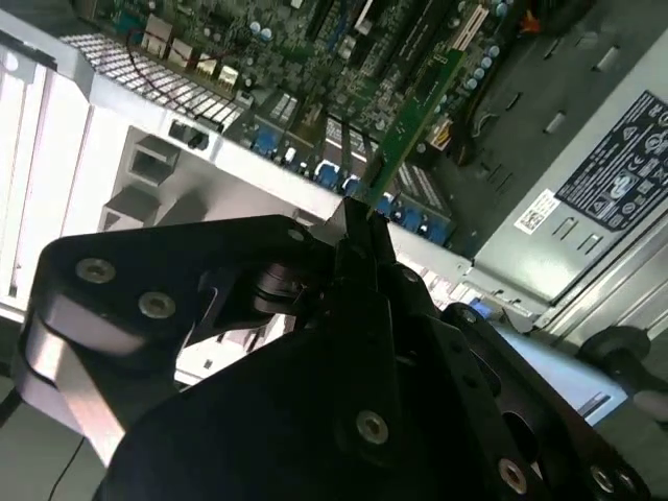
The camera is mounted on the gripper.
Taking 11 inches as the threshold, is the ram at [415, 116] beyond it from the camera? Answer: nope
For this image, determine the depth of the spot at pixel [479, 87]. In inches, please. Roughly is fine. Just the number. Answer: 13
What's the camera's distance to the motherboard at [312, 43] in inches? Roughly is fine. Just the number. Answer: 13
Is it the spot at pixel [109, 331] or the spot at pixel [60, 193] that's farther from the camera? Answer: spot at pixel [60, 193]
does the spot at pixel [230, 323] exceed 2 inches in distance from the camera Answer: yep
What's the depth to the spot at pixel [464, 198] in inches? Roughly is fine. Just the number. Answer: 11
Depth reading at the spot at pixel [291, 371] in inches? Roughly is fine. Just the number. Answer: 3
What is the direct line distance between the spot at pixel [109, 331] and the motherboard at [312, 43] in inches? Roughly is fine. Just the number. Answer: 12
